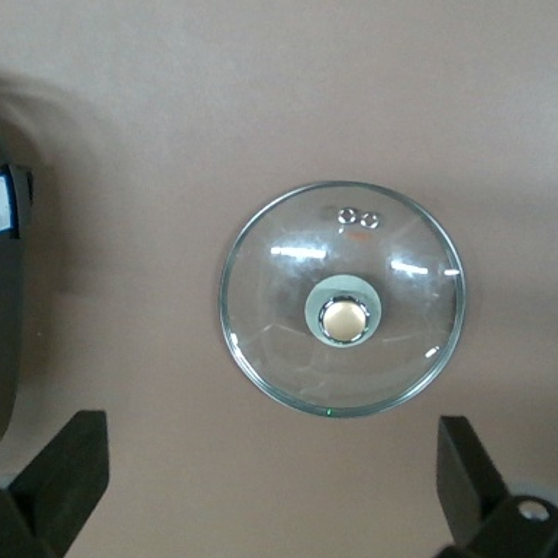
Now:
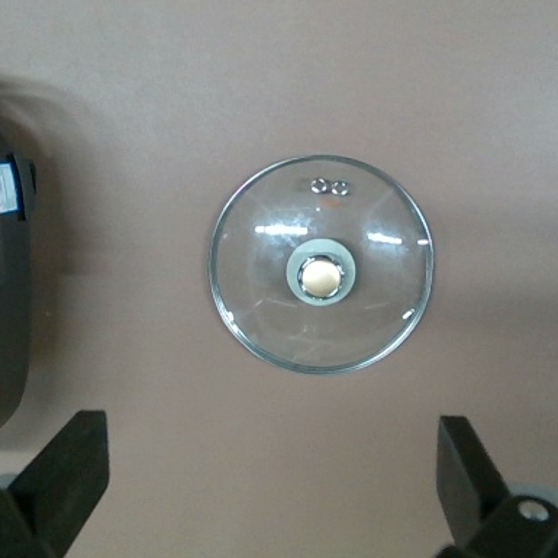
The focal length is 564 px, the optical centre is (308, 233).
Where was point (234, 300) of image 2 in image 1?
[244, 334]
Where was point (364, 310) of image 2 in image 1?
[385, 351]
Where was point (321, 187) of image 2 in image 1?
[348, 218]
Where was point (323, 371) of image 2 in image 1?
[336, 413]
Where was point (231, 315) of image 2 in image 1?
[241, 349]
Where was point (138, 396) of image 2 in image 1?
[134, 427]
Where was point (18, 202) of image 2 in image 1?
[11, 218]
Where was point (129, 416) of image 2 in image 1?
[123, 448]
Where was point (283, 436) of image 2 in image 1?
[288, 478]
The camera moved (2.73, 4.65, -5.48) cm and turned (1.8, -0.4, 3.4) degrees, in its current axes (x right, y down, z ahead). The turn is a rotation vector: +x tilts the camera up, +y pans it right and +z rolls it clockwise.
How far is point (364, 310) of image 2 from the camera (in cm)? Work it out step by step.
In image 1: (385, 351)
Lens distortion: small
Corrected for the turn = (385, 351) rotated by (-1.8, 0.4, -3.4) degrees = (397, 365)
Parallax in y = 365 - 310 = 55 px
Pixels from centre = 365 - 233 = 132 px
Depth = (focal length * move down - pixels from centre * move ahead) / parallax = (564 * 4.65 - 132 * (-5.48)) / 55 = (2622.6 - (-723.36)) / 55 = 3345.96 / 55 = 60.8 cm
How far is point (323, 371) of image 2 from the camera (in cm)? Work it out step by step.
In image 1: (336, 413)
Lens distortion: small
Corrected for the turn = (336, 413) rotated by (-1.8, 0.4, -3.4) degrees = (352, 431)
Parallax in y = 431 - 371 = 60 px
Pixels from centre = 431 - 233 = 198 px
Depth = (focal length * move down - pixels from centre * move ahead) / parallax = (564 * 4.65 - 198 * (-5.48)) / 60 = (2622.6 - (-1085.04)) / 60 = 3707.64 / 60 = 61.8 cm
